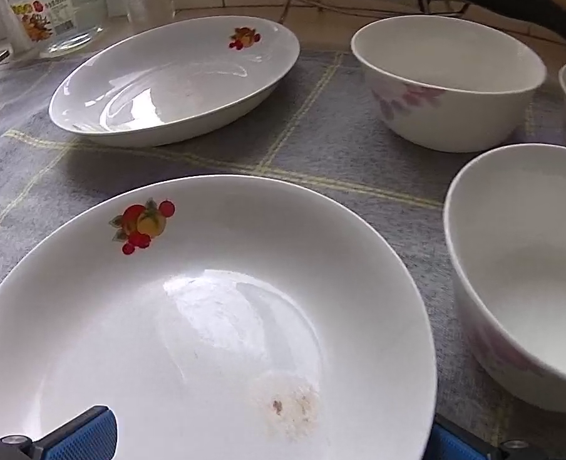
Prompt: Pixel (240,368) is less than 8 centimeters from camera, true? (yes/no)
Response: No.

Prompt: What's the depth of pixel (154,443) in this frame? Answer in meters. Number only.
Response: 0.154

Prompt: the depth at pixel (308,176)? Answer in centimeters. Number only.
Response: 25.5

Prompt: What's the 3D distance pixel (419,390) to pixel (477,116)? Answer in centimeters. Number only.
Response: 14.8

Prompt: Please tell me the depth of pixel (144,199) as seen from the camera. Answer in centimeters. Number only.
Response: 21.2

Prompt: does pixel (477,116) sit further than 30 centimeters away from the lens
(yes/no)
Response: No.

